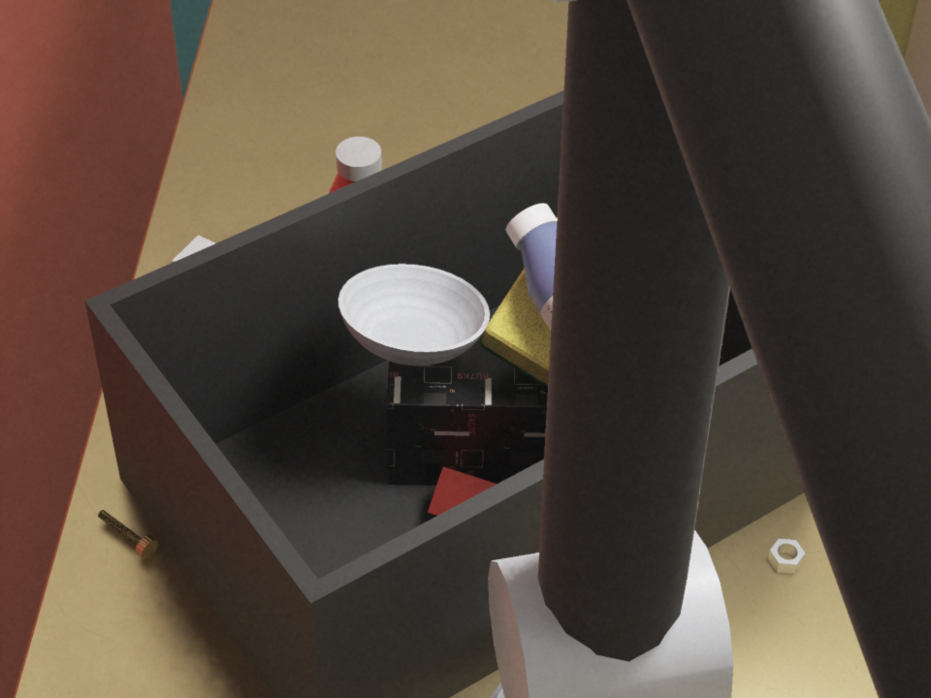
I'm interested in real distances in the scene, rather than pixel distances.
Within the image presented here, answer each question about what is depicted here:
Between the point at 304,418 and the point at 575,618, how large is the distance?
387mm

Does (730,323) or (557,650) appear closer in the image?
(557,650)

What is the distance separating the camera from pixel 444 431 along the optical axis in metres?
1.20

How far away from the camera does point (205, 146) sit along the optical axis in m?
1.47

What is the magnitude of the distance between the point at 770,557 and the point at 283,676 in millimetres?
325

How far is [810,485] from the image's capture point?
0.55 metres

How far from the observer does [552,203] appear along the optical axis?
1.31 metres

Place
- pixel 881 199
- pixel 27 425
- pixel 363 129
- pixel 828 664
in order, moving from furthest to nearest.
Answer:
pixel 27 425 > pixel 363 129 > pixel 828 664 > pixel 881 199

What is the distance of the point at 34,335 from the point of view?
2.06 metres

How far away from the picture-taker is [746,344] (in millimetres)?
1226

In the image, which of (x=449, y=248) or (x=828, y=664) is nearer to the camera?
(x=828, y=664)

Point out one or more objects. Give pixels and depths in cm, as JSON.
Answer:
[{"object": "bowl", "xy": [413, 313], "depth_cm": 119.9}]

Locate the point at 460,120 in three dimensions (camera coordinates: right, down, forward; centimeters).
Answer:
(-0.4, -18.1, 149.1)

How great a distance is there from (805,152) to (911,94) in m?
0.05

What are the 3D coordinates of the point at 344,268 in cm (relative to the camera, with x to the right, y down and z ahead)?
(-7.8, -5.3, 122.2)

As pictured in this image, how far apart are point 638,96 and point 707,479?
48.9 centimetres

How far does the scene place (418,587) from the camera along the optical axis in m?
1.03

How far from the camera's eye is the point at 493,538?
1.04m
